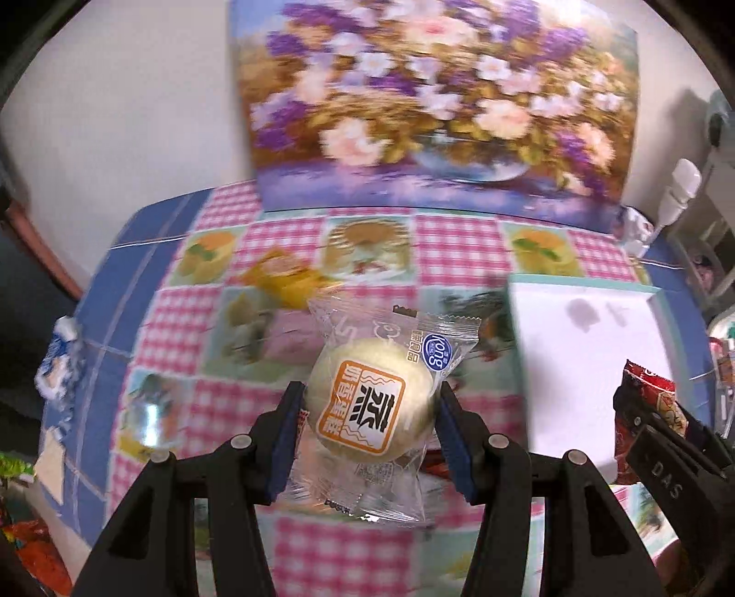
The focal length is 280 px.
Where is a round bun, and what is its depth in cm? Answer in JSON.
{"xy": [384, 355], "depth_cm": 10.5}
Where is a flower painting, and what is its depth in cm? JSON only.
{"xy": [504, 106], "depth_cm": 25.7}
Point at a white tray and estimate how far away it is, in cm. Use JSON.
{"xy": [578, 328], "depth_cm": 26.3}
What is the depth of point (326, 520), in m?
0.197
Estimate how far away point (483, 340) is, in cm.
27.3
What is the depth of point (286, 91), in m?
0.275
